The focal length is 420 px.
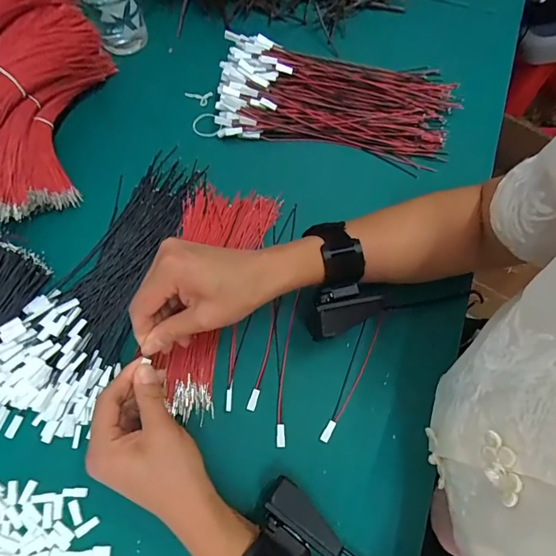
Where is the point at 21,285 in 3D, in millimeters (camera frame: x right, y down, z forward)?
(-245, 9, 407)

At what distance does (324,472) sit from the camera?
1.157ft

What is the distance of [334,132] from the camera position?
49.5 centimetres

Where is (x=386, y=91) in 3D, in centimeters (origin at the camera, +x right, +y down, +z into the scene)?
(13.0, -22.1, 51.1)

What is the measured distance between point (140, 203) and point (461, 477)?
395 mm

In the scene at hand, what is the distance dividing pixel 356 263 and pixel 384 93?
26.9 centimetres

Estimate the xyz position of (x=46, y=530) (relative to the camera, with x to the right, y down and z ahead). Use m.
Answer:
(-0.193, 0.211, 0.337)

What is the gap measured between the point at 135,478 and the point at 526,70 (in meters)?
1.25

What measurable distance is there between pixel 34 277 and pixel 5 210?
2.82 inches

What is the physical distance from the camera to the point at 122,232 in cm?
44.4

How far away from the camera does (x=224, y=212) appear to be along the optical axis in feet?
1.48

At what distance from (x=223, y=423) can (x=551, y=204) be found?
0.31m

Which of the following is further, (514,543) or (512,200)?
(512,200)

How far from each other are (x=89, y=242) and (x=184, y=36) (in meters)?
0.30

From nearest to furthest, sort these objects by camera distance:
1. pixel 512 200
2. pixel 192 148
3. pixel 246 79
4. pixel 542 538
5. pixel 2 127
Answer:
pixel 542 538
pixel 512 200
pixel 2 127
pixel 246 79
pixel 192 148

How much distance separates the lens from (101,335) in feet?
1.31

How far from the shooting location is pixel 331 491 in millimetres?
346

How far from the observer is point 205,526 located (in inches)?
11.19

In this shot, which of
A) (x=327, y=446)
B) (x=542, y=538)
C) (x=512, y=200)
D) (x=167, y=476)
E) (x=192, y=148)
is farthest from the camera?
(x=192, y=148)

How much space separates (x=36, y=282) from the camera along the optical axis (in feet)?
1.36

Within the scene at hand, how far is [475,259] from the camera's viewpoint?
1.303ft

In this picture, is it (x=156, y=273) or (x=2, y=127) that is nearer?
(x=156, y=273)
